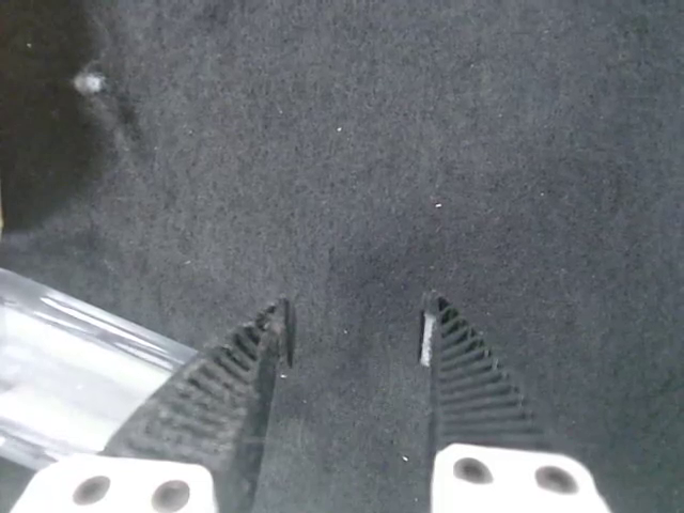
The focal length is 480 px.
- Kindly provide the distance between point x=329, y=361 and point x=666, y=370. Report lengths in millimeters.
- 110 mm.
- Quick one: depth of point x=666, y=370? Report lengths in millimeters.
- 158 mm.
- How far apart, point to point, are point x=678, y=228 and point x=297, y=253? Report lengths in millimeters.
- 120 mm.
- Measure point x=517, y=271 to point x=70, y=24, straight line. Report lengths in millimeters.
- 154 mm.
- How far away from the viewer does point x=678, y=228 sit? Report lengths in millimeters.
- 154 mm.
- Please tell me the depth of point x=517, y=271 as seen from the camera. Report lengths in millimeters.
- 154 mm.
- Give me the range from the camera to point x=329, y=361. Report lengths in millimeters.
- 157 mm.
